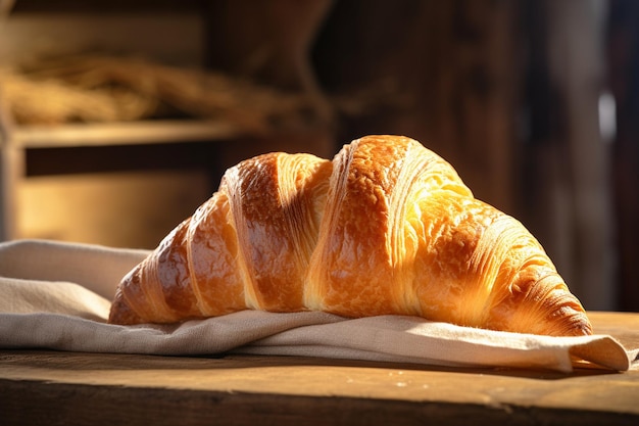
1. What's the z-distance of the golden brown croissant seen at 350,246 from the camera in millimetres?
449
